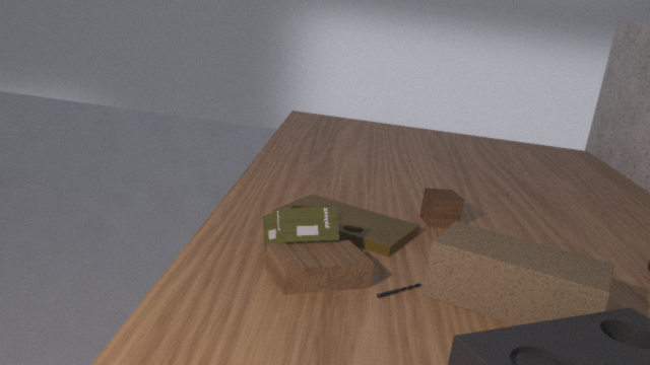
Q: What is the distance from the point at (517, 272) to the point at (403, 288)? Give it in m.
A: ~0.117 m
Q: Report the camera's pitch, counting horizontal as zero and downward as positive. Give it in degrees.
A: ~16°
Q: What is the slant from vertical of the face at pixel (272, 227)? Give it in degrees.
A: ~0°
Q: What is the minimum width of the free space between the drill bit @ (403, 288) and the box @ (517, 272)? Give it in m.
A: ~0.008 m
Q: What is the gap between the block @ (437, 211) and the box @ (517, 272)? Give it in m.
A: ~0.138 m
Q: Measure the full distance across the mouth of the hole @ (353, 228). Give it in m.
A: ~0.025 m
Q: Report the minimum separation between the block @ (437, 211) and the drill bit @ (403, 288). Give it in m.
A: ~0.196 m
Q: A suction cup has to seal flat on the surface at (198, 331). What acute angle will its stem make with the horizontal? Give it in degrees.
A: ~90°
